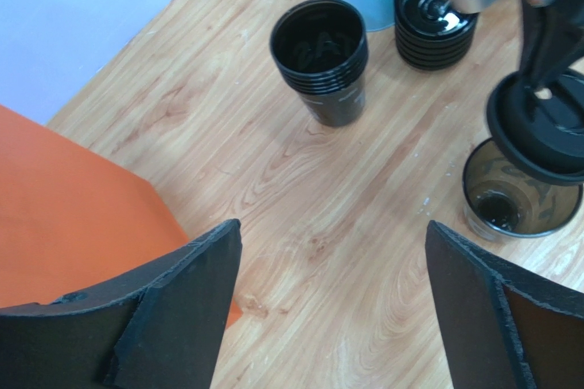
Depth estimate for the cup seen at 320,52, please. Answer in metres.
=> about 0.405 meters
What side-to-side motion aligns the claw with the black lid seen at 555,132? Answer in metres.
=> right: 0.135 meters
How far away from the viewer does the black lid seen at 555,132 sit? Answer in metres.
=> about 0.227 meters
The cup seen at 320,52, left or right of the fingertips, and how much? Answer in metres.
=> left: 0.017 meters
